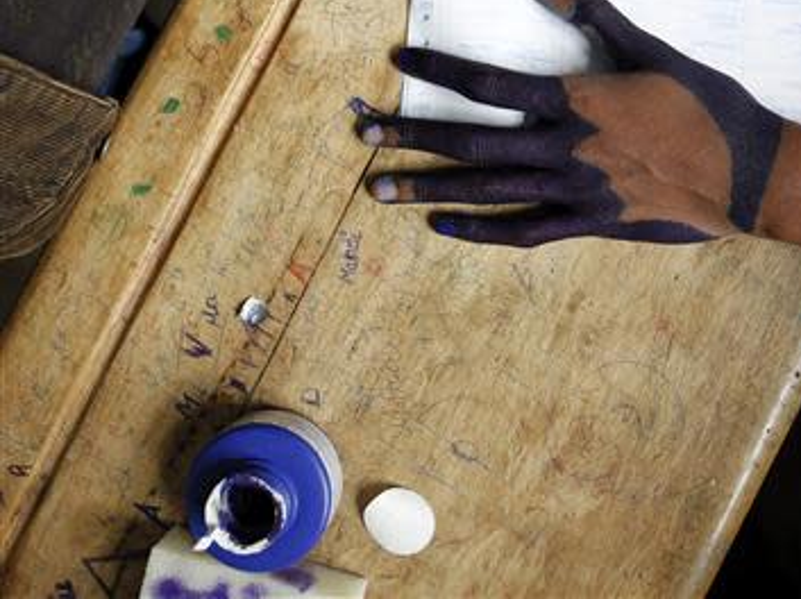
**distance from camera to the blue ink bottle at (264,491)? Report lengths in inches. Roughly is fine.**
22

